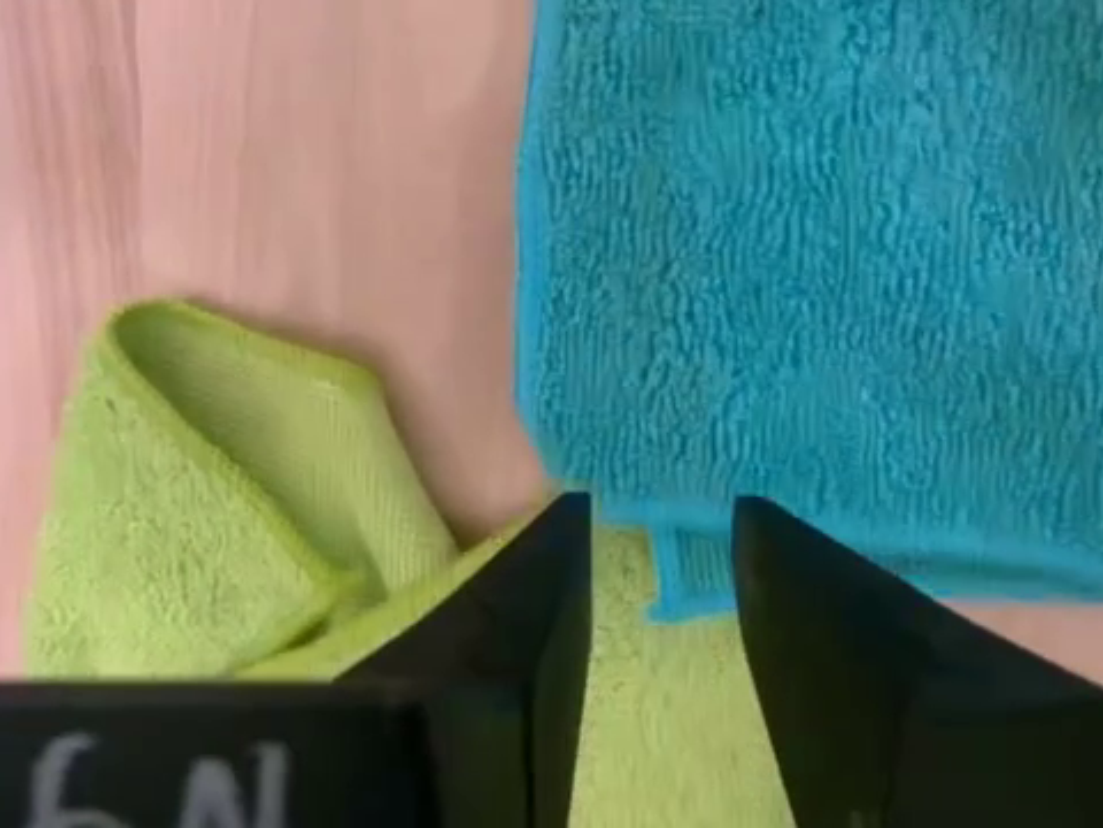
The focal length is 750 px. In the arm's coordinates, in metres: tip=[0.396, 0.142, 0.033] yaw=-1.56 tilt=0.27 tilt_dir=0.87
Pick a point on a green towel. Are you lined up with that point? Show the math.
Green towel: at (247, 543)
Where the gripper would land: (688, 488)
Error right in the image: about -0.088 m
Error up in the image: about -0.015 m
Image right, in the arm's axes = (cos(yaw), sin(yaw)) = (cos(-1.56), sin(-1.56)) = (0.011, -1.000)
Image up, in the arm's axes = (-sin(yaw), cos(yaw)) = (1.000, 0.011)
Move = error right * image right + error up * image up = -0.088 * (0.011, -1.000) + (-0.015) * (1.000, 0.011) = (-0.016, 0.088) m
Target = tip + move = (0.396, 0.142) + (-0.016, 0.088) = (0.380, 0.230) m
Distance to move = sqrt((-0.016)^2 + 0.088^2) = 0.089 m
Lined up (within 0.02 m)? 0.089 >= 0.02, so no
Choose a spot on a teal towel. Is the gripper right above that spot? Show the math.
Teal towel: at (931, 228)
Where the gripper would land: (688, 488)
Error right in the image: about 0.039 m
Error up in the image: about 0.046 m
Image right, in the arm's axes = (cos(yaw), sin(yaw)) = (cos(-1.56), sin(-1.56)) = (0.011, -1.000)
Image up, in the arm's axes = (-sin(yaw), cos(yaw)) = (1.000, 0.011)
Move = error right * image right + error up * image up = 0.039 * (0.011, -1.000) + 0.046 * (1.000, 0.011) = (0.046, -0.038) m
Target = tip + move = (0.396, 0.142) + (0.046, -0.038) = (0.442, 0.104) m
Distance to move = sqrt(0.046^2 + (-0.038)^2) = 0.060 m
Lined up (within 0.02 m)? 0.060 >= 0.02, so no
